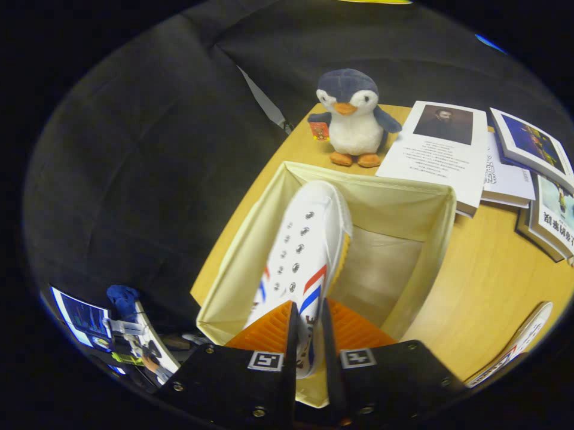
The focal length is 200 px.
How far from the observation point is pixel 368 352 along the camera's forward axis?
5.7 centimetres

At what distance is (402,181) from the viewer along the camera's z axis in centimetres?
15.9

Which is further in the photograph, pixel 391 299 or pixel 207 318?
pixel 391 299

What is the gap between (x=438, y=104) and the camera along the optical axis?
273 millimetres

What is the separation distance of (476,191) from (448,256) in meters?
0.129

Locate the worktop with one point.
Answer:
[488,286]

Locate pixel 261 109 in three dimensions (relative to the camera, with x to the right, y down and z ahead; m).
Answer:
(-0.147, -0.625, 0.876)

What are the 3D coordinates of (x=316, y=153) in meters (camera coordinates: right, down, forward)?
(0.076, -0.191, 0.499)

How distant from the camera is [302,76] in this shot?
0.587m

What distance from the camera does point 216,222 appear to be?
3.090 feet

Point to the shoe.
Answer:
(308, 245)

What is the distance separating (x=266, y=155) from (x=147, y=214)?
689 millimetres

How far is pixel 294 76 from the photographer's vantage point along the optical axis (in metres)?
0.610

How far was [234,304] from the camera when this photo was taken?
23.0cm

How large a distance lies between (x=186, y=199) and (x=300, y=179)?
71.7 centimetres

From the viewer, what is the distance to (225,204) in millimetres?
952

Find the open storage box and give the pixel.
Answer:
(434, 239)

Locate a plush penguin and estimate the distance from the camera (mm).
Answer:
(353,119), 299 mm

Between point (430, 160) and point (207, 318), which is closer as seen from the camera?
point (207, 318)

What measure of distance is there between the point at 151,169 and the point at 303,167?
729mm
